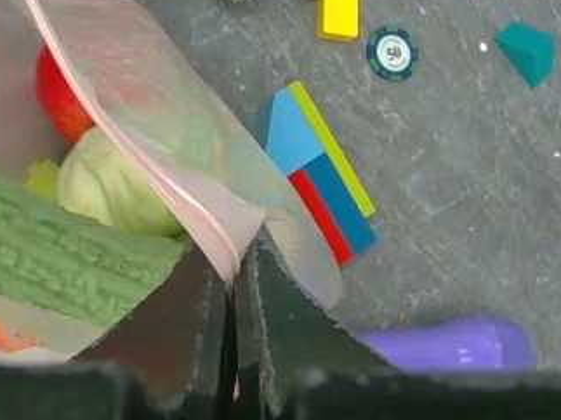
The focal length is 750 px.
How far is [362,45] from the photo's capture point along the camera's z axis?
0.521 metres

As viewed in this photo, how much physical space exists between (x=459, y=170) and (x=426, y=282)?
8.3 cm

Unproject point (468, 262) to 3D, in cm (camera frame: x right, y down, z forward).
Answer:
(12.9, 3.6, 53.4)

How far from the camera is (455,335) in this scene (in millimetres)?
482

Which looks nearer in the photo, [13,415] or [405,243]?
[13,415]

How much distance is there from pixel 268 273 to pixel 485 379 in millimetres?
75

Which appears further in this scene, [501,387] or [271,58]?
[271,58]

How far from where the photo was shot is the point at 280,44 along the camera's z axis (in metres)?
0.499

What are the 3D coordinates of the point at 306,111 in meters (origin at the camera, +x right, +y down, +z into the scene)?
(0.016, -0.062, 0.467)

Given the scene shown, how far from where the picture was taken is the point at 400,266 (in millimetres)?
515

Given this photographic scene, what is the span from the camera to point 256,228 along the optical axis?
0.438ft

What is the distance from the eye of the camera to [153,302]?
0.098 m

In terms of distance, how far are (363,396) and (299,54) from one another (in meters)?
0.482

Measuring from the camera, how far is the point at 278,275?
4.31 inches

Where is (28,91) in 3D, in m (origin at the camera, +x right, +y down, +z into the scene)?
(-0.151, -0.071, 0.438)

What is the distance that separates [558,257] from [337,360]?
0.519 meters

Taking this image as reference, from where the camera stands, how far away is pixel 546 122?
22.41 inches

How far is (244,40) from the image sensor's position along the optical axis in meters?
0.490

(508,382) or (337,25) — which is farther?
(337,25)

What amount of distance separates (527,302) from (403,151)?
0.459ft

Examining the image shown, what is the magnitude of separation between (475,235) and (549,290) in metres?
0.072
